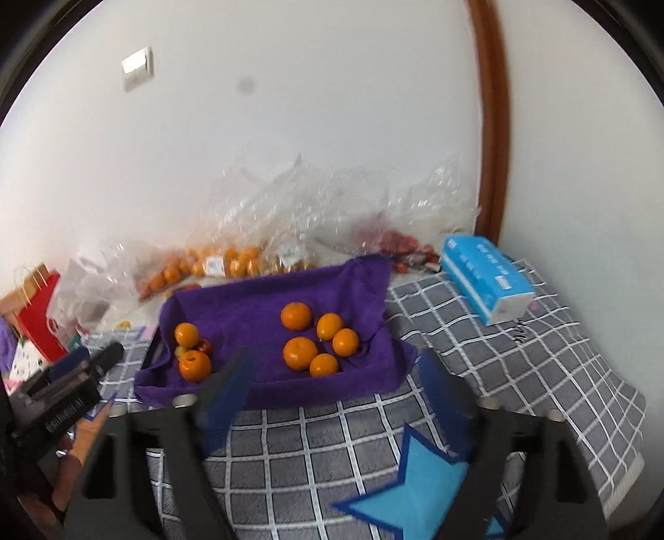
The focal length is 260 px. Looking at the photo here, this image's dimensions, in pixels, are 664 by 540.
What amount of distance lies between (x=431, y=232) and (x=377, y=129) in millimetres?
245

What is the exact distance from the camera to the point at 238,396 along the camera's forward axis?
0.084 meters

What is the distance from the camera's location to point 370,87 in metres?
0.408

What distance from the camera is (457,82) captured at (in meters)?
0.402

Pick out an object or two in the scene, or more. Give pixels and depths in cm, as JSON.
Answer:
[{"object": "purple towel", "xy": [257, 303], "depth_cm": 40.4}, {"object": "blue tissue pack", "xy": [486, 287], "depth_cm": 30.8}, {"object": "red fruit", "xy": [204, 346], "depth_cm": 31.1}]

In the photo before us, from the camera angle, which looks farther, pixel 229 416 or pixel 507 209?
pixel 507 209

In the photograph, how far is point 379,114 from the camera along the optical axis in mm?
445

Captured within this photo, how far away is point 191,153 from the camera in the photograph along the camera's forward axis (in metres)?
0.428

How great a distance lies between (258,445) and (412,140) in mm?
603

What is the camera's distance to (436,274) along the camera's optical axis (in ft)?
1.363

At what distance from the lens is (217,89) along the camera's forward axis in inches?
14.34

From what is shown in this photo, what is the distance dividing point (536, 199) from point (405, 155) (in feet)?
1.022

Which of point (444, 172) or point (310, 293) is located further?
point (444, 172)

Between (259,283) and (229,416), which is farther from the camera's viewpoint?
(259,283)

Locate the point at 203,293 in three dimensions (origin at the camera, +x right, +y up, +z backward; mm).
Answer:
(-229, -17, -396)

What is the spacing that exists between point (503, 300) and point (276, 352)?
0.305 metres

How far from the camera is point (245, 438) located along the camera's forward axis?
0.225 meters

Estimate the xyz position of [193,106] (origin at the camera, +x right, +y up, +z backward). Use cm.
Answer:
(-29.8, 36.5, -37.2)
